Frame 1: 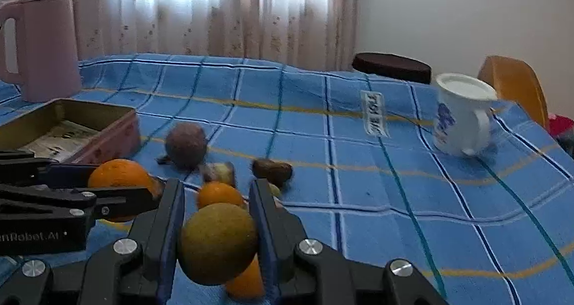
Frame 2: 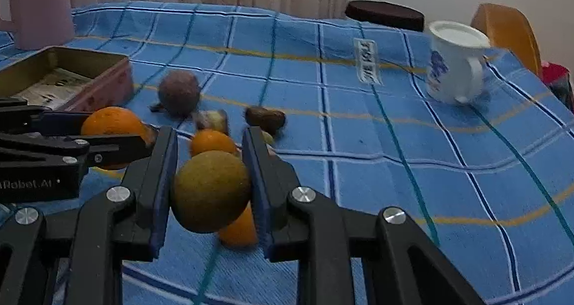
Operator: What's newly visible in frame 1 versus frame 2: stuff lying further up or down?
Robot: up
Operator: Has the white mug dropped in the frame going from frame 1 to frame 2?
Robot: no
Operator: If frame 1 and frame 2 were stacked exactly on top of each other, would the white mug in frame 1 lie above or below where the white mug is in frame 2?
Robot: below
